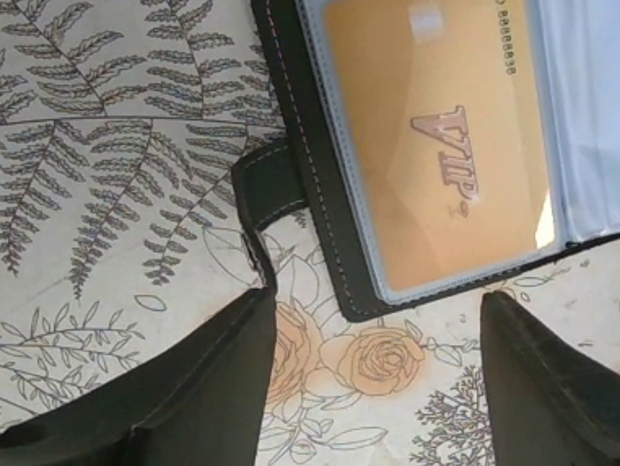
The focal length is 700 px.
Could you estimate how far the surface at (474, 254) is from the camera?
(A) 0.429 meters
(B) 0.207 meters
B

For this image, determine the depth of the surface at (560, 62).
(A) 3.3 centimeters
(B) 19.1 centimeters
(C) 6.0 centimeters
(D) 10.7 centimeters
B

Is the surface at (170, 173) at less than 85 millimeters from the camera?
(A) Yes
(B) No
B

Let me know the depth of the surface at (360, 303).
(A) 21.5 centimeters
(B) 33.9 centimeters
A

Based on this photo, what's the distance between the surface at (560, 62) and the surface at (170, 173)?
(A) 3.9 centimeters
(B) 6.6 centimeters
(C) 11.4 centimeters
C

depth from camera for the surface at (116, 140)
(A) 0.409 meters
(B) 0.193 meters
B

